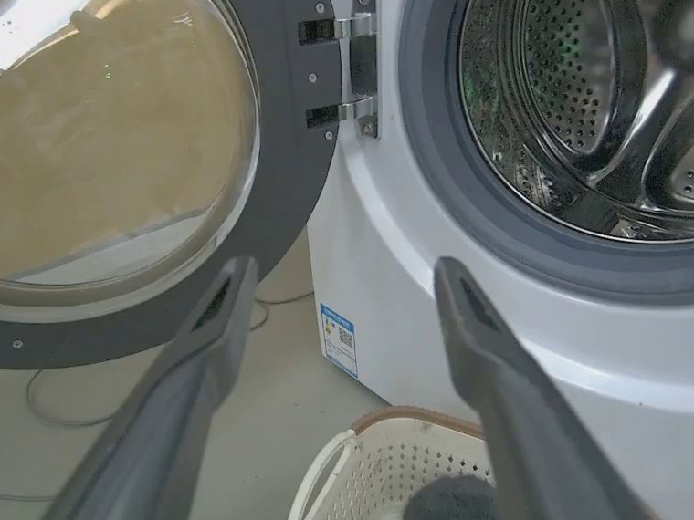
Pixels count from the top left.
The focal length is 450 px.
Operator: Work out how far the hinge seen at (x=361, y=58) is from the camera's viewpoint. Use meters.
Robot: Roughly 0.415m from the viewpoint.
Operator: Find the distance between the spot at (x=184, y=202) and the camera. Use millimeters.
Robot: 350mm from the camera.
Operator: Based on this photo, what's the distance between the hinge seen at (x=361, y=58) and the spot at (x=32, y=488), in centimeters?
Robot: ~67.7cm
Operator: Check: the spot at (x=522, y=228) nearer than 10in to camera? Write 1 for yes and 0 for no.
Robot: 0
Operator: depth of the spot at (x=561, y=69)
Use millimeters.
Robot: It's roughly 661mm from the lens.
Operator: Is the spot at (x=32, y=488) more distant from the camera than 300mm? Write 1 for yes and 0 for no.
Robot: 1
